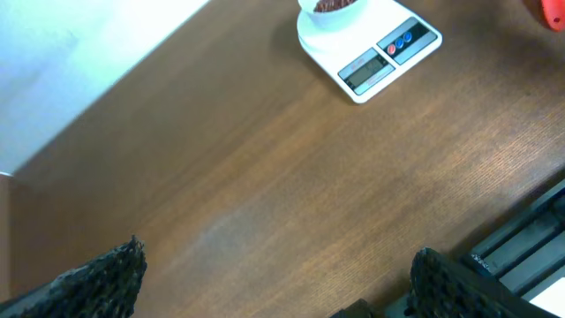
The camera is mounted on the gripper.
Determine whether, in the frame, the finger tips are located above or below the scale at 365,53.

below

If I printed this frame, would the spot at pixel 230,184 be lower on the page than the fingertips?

no

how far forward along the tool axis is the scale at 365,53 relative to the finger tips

39.3 centimetres

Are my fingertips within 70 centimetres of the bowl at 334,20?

yes

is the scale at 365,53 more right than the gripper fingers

yes

